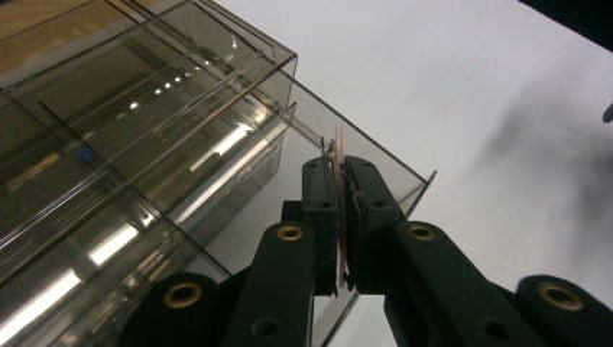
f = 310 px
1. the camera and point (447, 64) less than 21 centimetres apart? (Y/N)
N
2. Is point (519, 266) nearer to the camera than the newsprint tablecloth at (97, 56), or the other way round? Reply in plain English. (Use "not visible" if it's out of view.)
not visible
